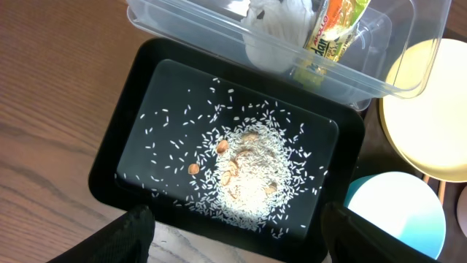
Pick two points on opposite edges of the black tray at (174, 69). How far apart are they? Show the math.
Physical size ≈ 27.4 cm
Edges: (113, 114), (346, 191)
Size in pixels = √((346 - 113)² + (191 - 114)²) = 245 px
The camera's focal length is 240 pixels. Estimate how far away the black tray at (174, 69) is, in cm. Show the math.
Distance = focal length · physical size / size in pixels = 240 · 27.4 / 245 = 26.8 cm
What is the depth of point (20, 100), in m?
0.278
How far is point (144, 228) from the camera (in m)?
0.087
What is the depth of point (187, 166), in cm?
28.8
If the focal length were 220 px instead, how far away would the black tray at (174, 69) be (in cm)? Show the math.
Distance = focal length · physical size / size in pixels = 220 · 27.4 / 245 = 24.6 cm
